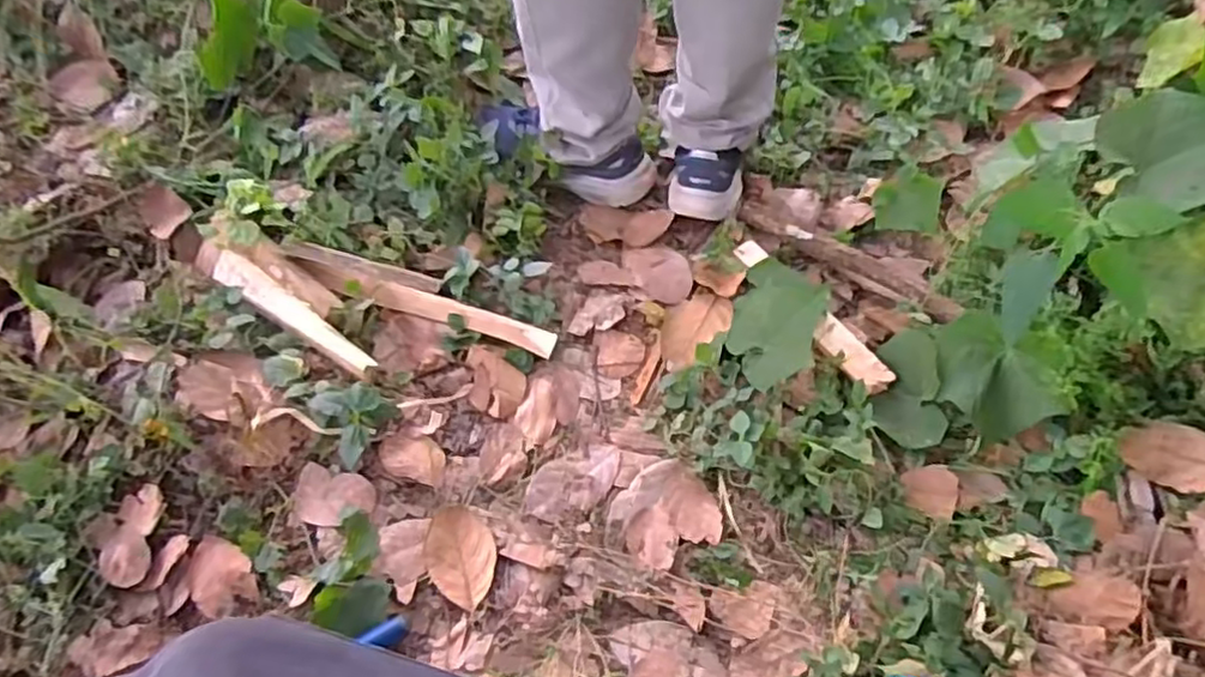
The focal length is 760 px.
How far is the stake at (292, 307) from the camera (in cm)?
95.3
